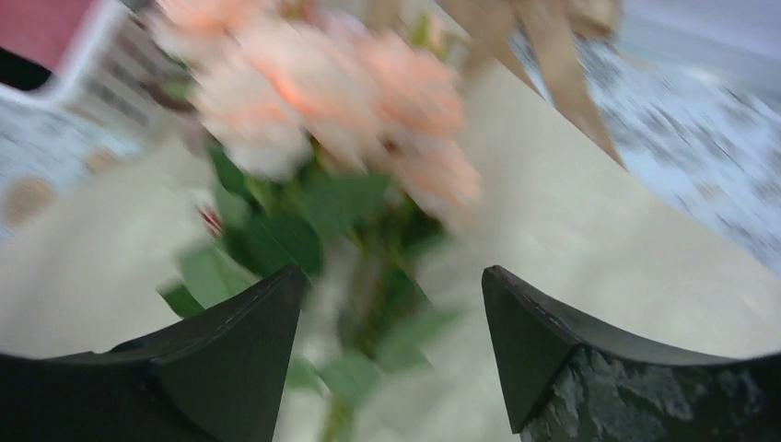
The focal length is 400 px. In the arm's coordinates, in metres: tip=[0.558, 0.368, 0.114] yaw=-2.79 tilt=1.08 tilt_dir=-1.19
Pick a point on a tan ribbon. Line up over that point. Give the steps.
Tan ribbon: at (552, 18)
Going straight down, the gripper lands at: (396, 281)
Gap right in the picture ≈ 0.097 m
Gap up in the picture ≈ 0.165 m
Picture right, in the arm's axes = (cos(yaw), sin(yaw)) = (cos(-2.79), sin(-2.79)) = (-0.939, -0.344)
Picture up, in the arm's axes = (-sin(yaw), cos(yaw)) = (0.344, -0.939)
Move = gap right · picture right + gap up · picture up = 0.097 · (-0.939, -0.344) + 0.165 · (0.344, -0.939) = (-0.034, -0.188) m
New position = tip + move = (0.558, 0.368) + (-0.034, -0.188) = (0.524, 0.180) m
Length of the move = √((-0.034)² + (-0.188)²) = 0.191 m
Lined up before moving (within 0.02 m)? 0.191 ≥ 0.02, so no
